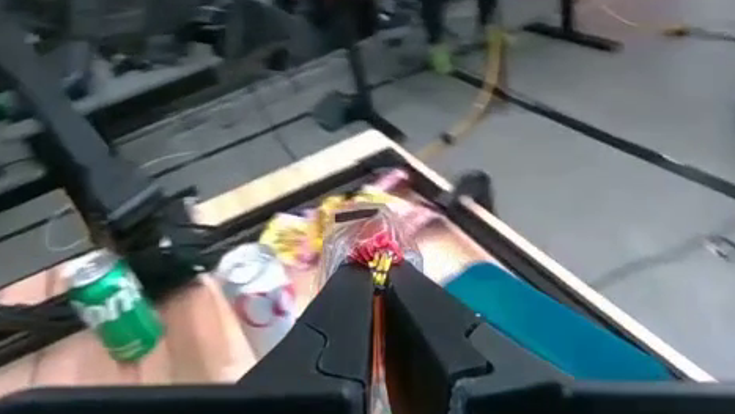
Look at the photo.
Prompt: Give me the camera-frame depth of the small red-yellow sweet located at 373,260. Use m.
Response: Looks like 0.102 m.

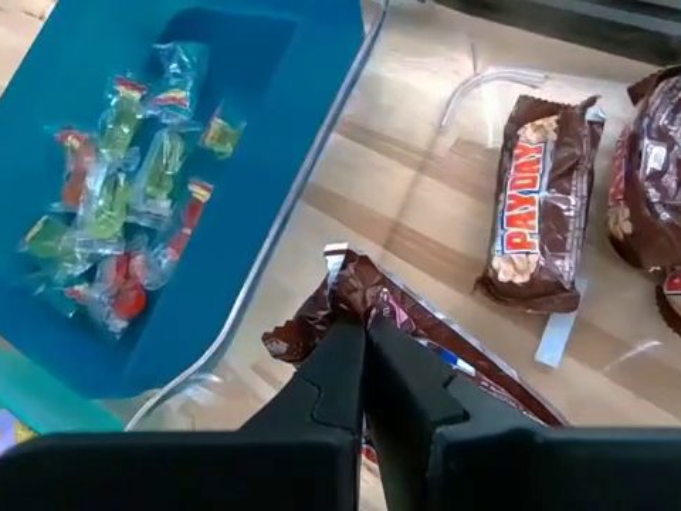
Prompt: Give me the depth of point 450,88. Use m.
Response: Looks like 0.252 m.

